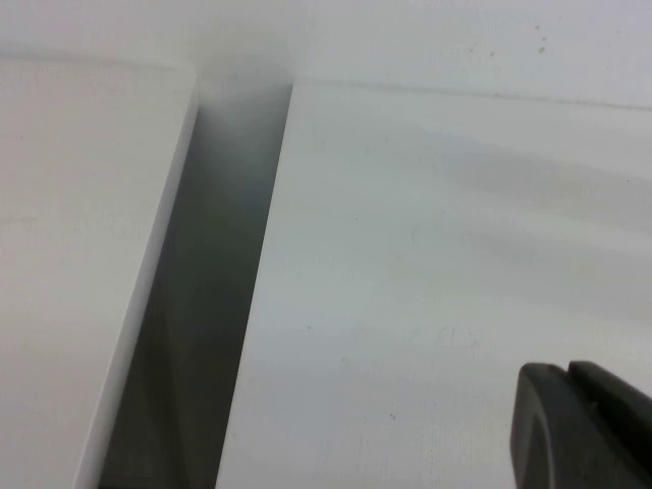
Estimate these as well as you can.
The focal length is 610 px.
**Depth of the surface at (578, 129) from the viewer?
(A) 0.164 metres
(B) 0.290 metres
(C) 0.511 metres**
(C)

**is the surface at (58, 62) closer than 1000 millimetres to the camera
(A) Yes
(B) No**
(A)

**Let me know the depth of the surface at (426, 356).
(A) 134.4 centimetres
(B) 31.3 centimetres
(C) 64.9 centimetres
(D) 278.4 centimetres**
(B)

